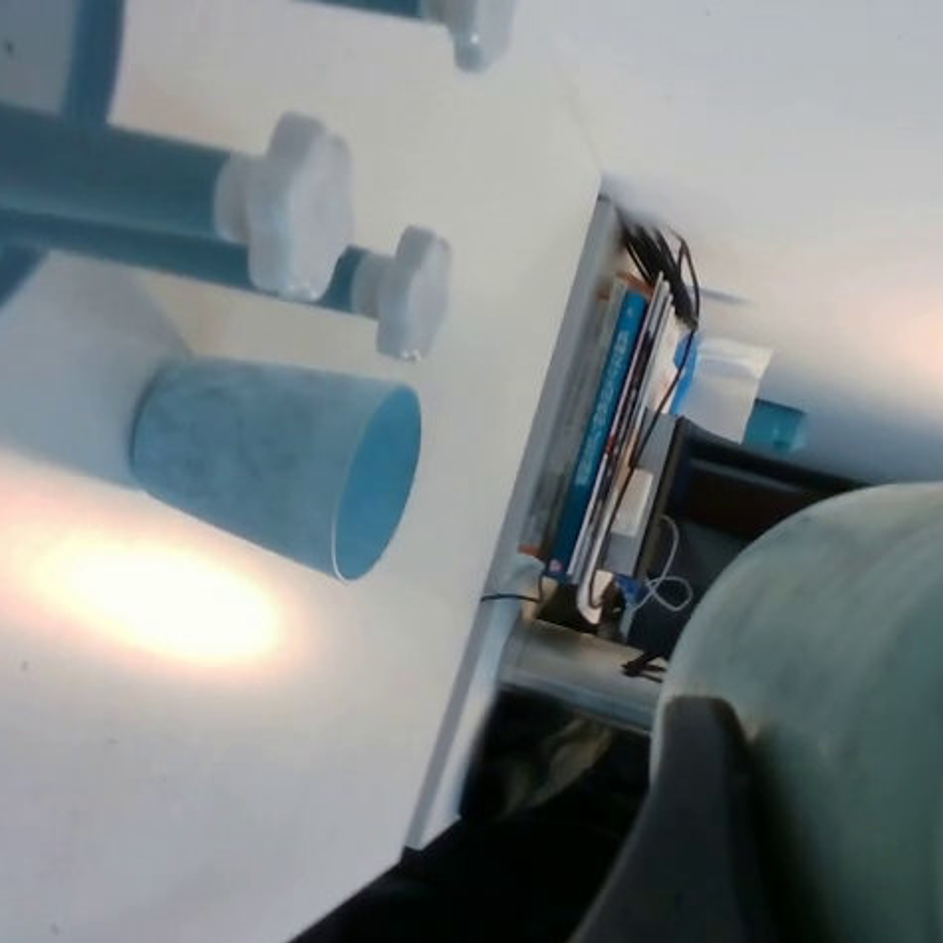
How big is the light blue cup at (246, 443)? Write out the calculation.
Actual span ≈ 7.4 cm
Opposite edges: (140, 410), (407, 493)
Span in the image = sqrt((407 - 140)^2 + (493 - 410)^2) = 280 px
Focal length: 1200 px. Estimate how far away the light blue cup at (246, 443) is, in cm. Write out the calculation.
Depth = focal length * actual span / span in the image = 1200 * 7.4 / 280 = 31.7 cm
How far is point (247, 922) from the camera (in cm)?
45.5
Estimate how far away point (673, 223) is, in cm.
62.8
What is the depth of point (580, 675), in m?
0.654
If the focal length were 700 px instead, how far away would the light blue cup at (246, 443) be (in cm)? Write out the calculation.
Depth = focal length * actual span / span in the image = 700 * 7.4 / 280 = 18.5 cm
